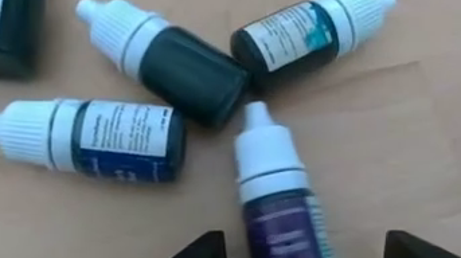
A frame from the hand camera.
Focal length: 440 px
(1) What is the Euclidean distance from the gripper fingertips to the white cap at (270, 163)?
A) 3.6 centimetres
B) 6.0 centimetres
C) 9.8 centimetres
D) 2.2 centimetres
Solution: D
